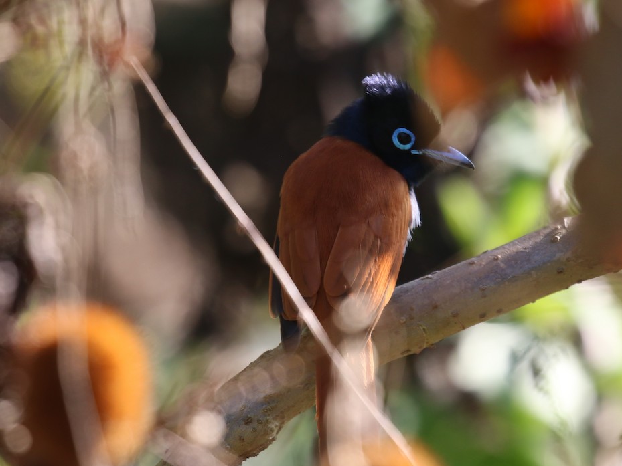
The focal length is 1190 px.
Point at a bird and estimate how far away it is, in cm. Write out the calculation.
Position in the image: (356, 220)
Edge pixels: (321, 451), (394, 76)
Size in pixels = √((394 - 321)² + (451 - 76)²) = 382 px
Real size ≈ 12.5 cm
Distance from the camera = focal length · real size / size in pixels = 1190 · 12.5 / 382 = 38.9 cm
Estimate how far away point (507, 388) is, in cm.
46.1
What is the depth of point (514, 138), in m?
0.442
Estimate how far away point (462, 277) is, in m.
0.352
